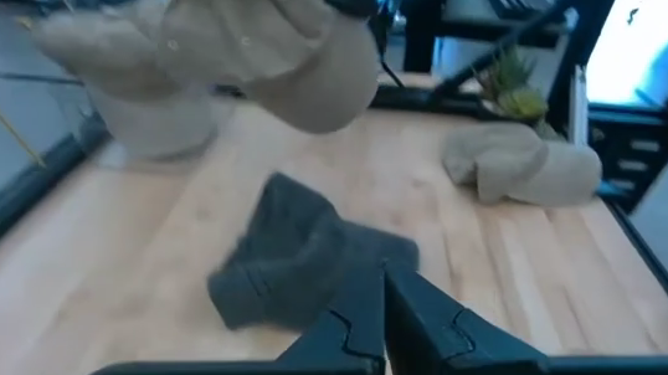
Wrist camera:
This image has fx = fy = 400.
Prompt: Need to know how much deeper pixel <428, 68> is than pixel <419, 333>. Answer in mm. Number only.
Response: 1044

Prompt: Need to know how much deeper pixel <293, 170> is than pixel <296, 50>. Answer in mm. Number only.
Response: 193

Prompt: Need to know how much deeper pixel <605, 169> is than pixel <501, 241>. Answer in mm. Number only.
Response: 292

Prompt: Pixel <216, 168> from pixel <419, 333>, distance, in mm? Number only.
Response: 530

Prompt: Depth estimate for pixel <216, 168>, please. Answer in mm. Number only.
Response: 565

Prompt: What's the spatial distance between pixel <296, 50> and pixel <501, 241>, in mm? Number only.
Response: 316

